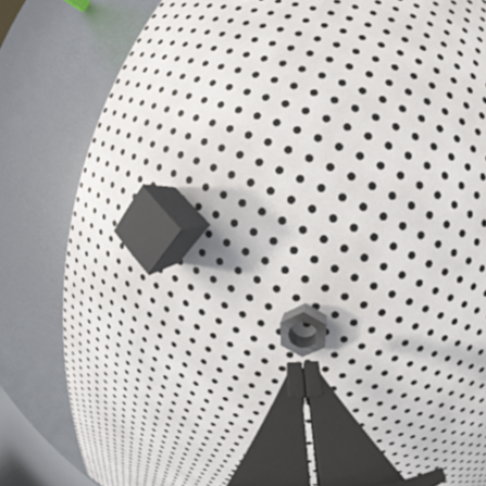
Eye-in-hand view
From fingertips to the nut, what's the distance?
[A] 0.073 metres
[B] 0.047 metres
[C] 0.112 metres
[D] 0.030 metres

D

How far is the cube from my fingertips?
[A] 0.099 metres
[B] 0.051 metres

A

Gripper-to-point at <388, 371> alignment offset, please.
[A] right 0.061 metres / down 0.036 metres
[B] left 0.061 metres / down 0.036 metres
[C] right 0.061 metres / up 0.036 metres
[D] left 0.061 metres / up 0.036 metres

A

How far forward, along the gripper's axis, is the point at <388, 371> from the tips of the jaws? Answer in meters.

0.017 metres

where's the point at <233, 434> from the tool tip, lateral vertical and depth
[A] left 0.051 metres / down 0.117 metres / forward 0.013 metres
[B] right 0.051 metres / down 0.117 metres / forward 0.013 metres
[C] left 0.051 metres / up 0.117 metres / forward 0.013 metres
[D] right 0.051 metres / up 0.117 metres / forward 0.013 metres

A

How far do I need to slide sideways to line up with the point at <264, 314>? Answer in meters.

left 0.020 metres

Tell me whether the jaws would still fall short of the point at <264, 314> once pushed 0.03 metres along their axis.
[A] Yes
[B] No

A

